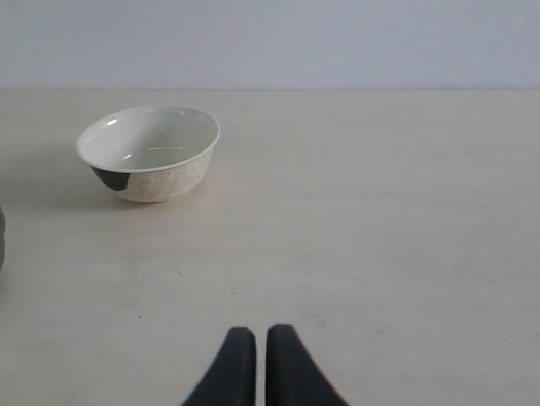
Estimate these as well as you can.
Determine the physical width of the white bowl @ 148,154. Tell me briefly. That'd be about 11.3 centimetres.
